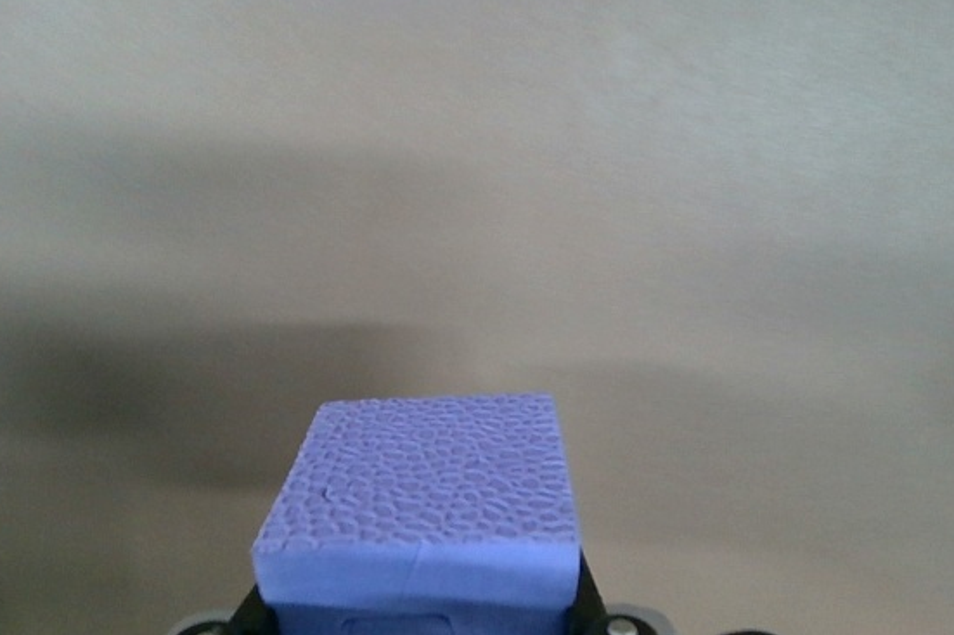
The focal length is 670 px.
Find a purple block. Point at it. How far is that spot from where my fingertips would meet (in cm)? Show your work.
Where the fingertips would meet: pixel (432, 563), depth ≈ 16.4 cm
Purple block: pixel (416, 551), depth ≈ 11.6 cm
Ahead = object depth - fingertip depth = 11.6 - 16.4 = -4.8 cm
Right of the fingertips ≈ 0.0 cm
Down from the fingertips ≈ -1.9 cm
Distance = √(ahead² + right² + down²) = √((-4.8)² + 0.0² + (-1.9)²) = 5.2 cm
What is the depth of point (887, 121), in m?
0.241
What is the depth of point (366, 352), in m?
0.267
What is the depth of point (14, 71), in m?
0.239
